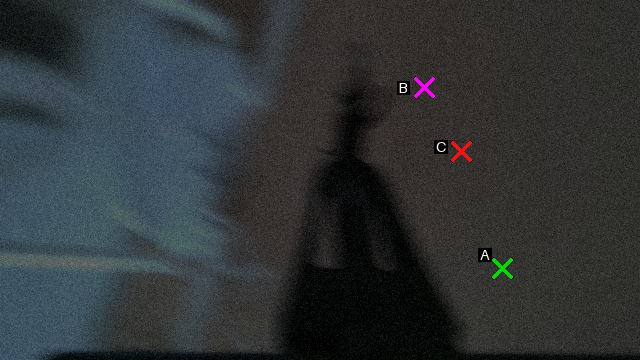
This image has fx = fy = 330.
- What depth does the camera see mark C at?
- 23.6 cm
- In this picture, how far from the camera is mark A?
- 21.8 cm
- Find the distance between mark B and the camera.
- 25.2 cm
